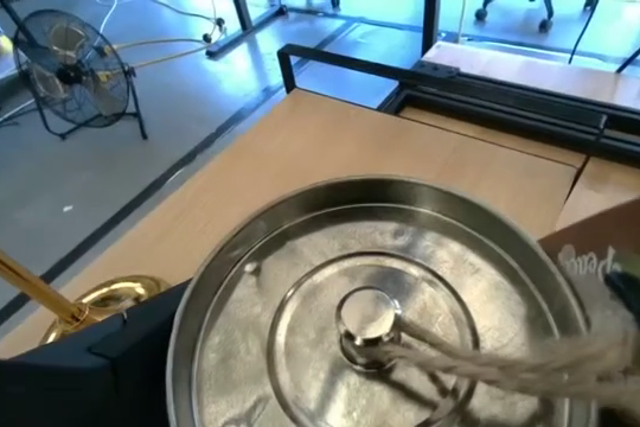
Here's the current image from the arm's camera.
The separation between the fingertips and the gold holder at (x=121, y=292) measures 5.2 in.
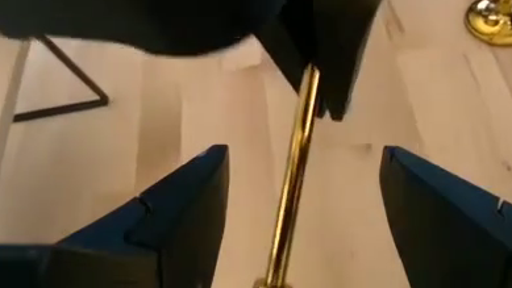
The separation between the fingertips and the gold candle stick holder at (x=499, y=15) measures 16.4 in.
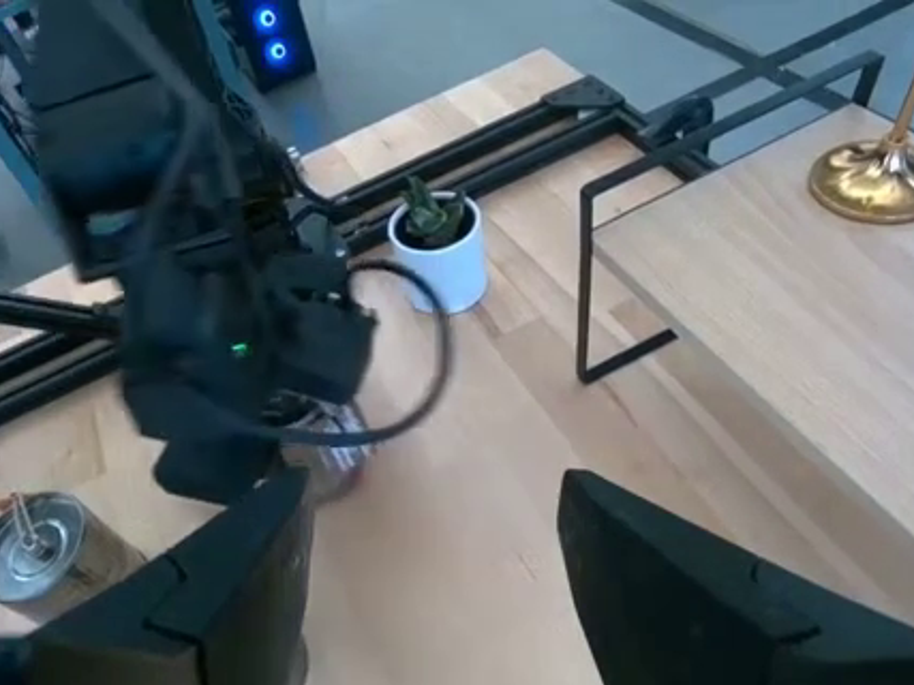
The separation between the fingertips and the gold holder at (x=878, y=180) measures 15.5 in.
